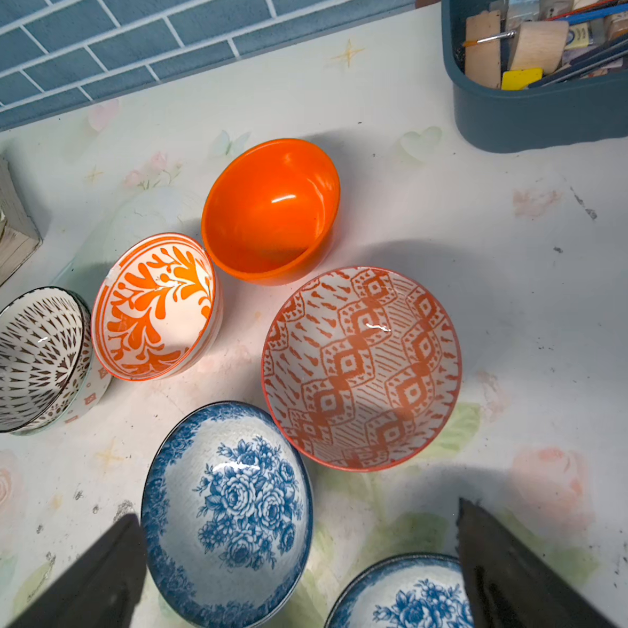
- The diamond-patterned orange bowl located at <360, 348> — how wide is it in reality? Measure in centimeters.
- around 11.7 cm
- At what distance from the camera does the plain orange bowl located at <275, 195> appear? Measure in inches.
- around 12.3 in
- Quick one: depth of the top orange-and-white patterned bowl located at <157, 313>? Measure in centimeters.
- around 32.2 cm
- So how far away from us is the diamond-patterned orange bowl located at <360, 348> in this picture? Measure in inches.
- around 10.3 in
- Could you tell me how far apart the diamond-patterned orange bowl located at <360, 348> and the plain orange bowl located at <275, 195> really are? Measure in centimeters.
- around 14.5 cm
